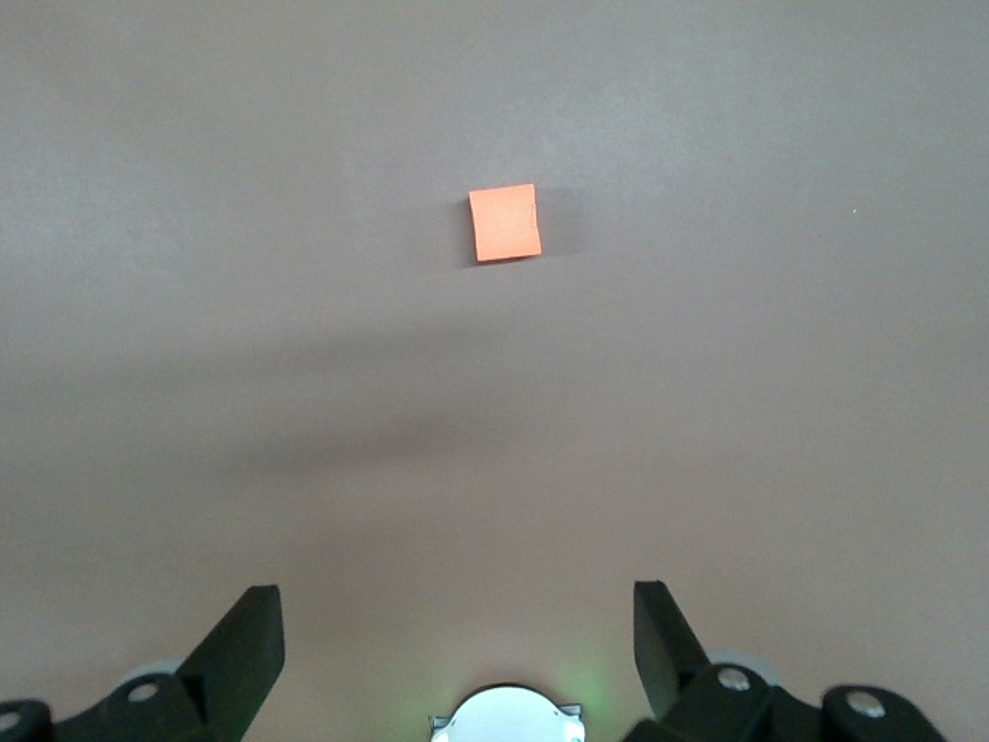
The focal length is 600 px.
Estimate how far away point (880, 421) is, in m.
0.646
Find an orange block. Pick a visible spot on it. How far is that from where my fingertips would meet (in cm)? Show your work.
Where the fingertips would meet: pixel (459, 591), depth ~ 16.4 cm
Orange block: pixel (506, 228), depth ~ 57.3 cm
Forward = object depth - fingertip depth = 57.3 - 16.4 = 40.9 cm
Right of the fingertips ~ 1.8 cm
Down from the fingertips ~ -19.9 cm
Distance = sqrt(forward**2 + right**2 + down**2) = sqrt(40.9**2 + 1.8**2 + (-19.9)**2) = 45.5 cm
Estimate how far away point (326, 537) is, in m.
0.685
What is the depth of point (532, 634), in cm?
71.6
